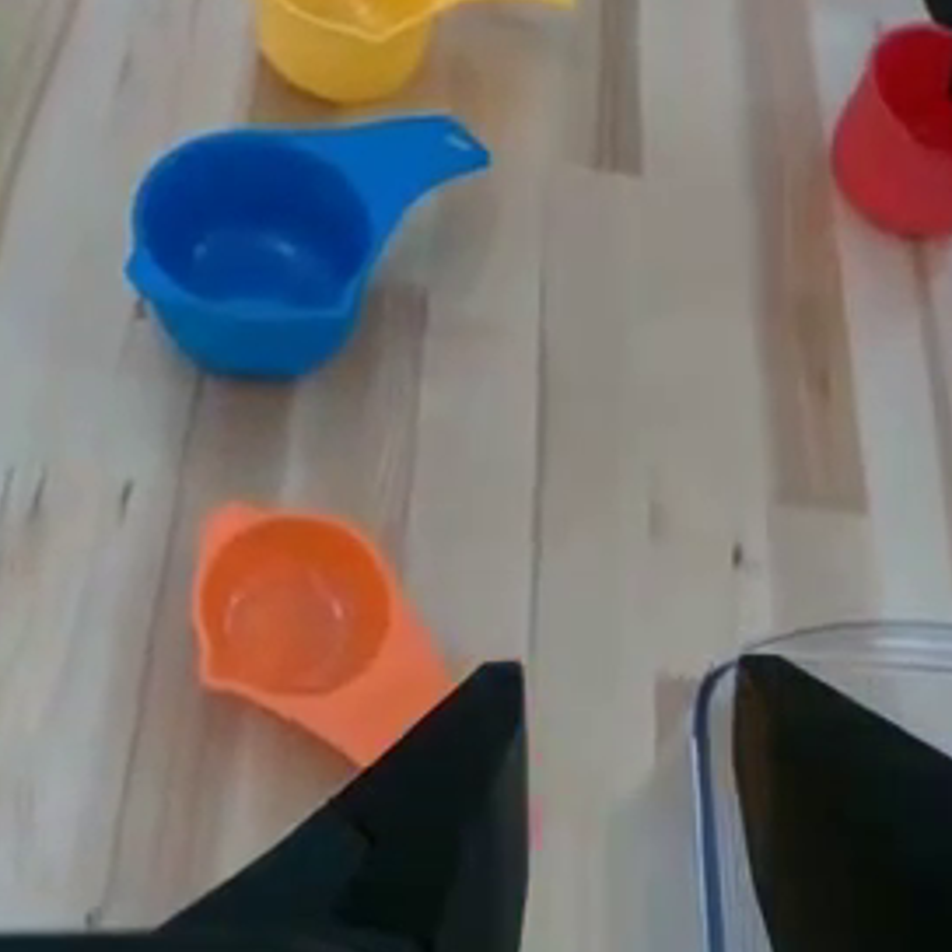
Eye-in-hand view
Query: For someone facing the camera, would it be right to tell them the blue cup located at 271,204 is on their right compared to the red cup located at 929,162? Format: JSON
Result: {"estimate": "yes"}
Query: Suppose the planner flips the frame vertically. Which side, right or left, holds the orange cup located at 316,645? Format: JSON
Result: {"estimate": "left"}
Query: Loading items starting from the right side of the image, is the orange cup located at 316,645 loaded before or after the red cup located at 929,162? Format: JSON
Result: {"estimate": "after"}
